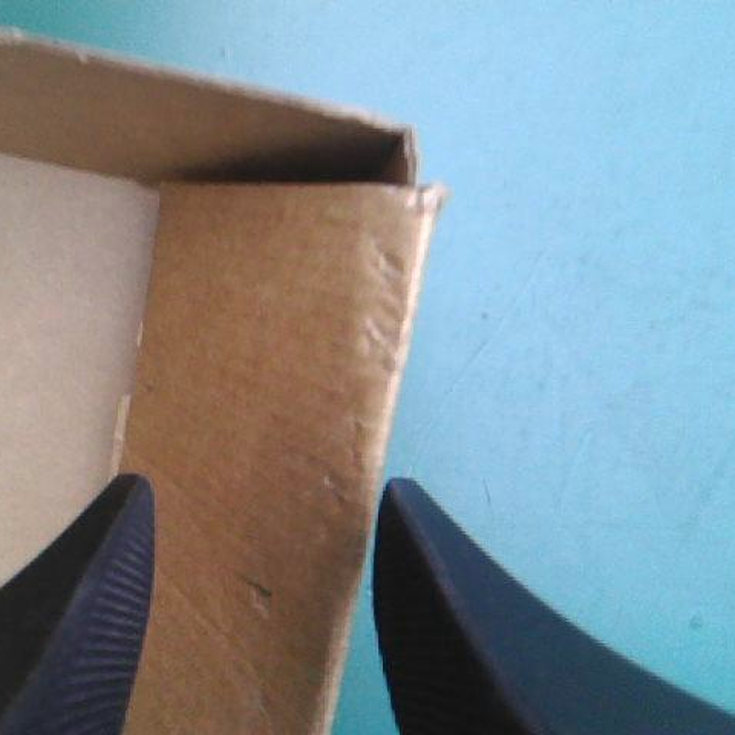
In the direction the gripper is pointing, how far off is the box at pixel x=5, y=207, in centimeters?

12.6 cm

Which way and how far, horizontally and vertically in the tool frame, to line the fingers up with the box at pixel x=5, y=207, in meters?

left 0.078 m, up 0.027 m

